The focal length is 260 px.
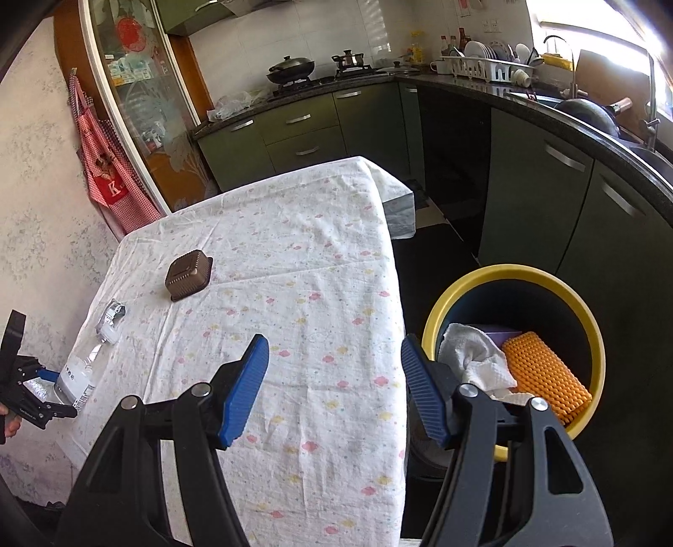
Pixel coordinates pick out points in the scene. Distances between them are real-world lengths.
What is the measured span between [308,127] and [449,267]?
1101 mm

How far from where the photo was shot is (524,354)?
9.22 inches

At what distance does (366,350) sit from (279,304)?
0.106 metres

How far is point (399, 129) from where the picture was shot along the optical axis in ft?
4.518

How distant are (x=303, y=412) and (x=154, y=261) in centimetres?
41.3

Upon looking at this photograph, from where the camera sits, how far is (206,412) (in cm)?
6.6

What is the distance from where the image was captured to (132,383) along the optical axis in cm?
22.7

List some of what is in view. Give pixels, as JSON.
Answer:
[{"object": "yellow-rimmed bin", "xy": [589, 332]}]

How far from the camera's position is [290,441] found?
6.52 inches

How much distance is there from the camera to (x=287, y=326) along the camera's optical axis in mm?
241

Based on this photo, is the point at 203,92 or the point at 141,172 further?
the point at 203,92

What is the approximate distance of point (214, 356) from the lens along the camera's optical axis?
234 millimetres

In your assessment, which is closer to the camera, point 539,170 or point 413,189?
point 539,170

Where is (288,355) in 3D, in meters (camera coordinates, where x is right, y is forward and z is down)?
(-0.041, 0.219, 0.071)

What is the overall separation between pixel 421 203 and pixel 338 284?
138.8cm

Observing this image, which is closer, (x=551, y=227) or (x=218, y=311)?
(x=218, y=311)

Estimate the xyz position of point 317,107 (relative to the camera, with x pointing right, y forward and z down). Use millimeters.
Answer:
(-97, 1260, -965)

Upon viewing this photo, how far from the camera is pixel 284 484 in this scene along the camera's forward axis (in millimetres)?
141
